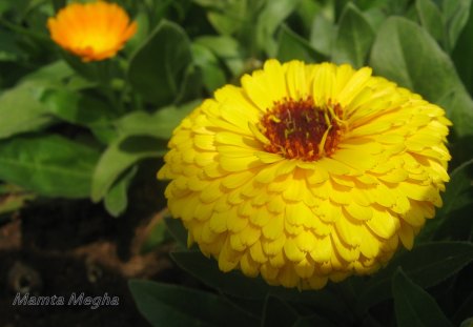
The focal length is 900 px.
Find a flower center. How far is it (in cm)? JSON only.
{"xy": [302, 128], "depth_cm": 24.1}
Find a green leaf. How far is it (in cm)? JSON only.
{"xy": [161, 64], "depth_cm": 35.7}
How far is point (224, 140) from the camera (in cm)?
23.4
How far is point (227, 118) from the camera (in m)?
0.241
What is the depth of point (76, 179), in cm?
37.3
